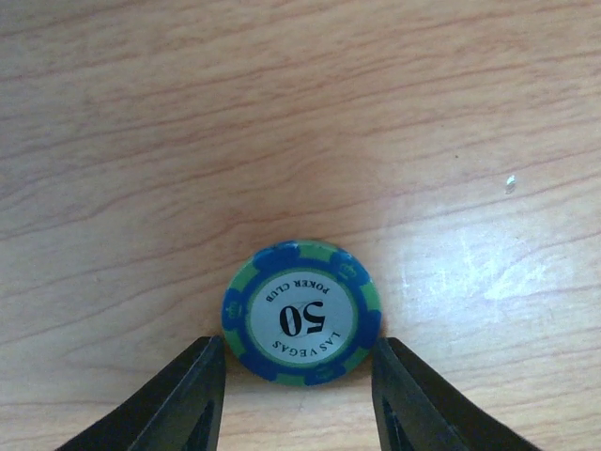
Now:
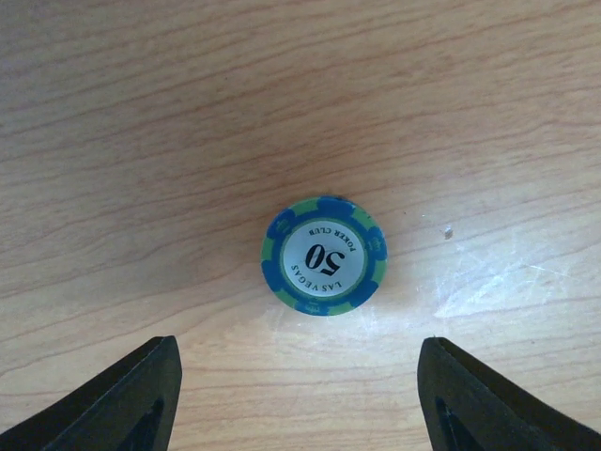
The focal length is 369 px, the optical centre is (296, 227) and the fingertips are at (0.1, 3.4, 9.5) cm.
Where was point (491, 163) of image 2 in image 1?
[574, 90]
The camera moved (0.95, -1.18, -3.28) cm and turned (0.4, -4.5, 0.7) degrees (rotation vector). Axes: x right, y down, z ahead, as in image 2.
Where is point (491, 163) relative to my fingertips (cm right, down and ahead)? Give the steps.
Same point in image 1: (574, 90)
Lens distortion: small
With the camera's turn undone = (574, 90) rotated by (-0.4, 4.5, -0.7) degrees = (620, 80)
Shift in x = 620 - 491 = 129 px
Pixels from centre = 620 - 296 = 324 px
Depth = (focal length * move right - pixels from centre * move ahead) / shift = (369 * 0.95 - 324 * (-3.28)) / 129 = (350.55 - (-1062.72)) / 129 = 1413.27 / 129 = 11.0 cm
Right of the camera = (x - centre x) * depth / focal length = (491 - 296) * 11.0 / 369 = 5.8 cm
Down from the camera = (y - centre y) * depth / focal length = (163 - 227) * 11.0 / 369 = -1.9 cm
Offset = (right, down, depth) - fingertips = (5.8, -1.9, 11.0) - (0.1, 3.4, 9.5) = (5.7, -5.3, 1.5) cm
If I closed now, would that point be between the fingertips? no
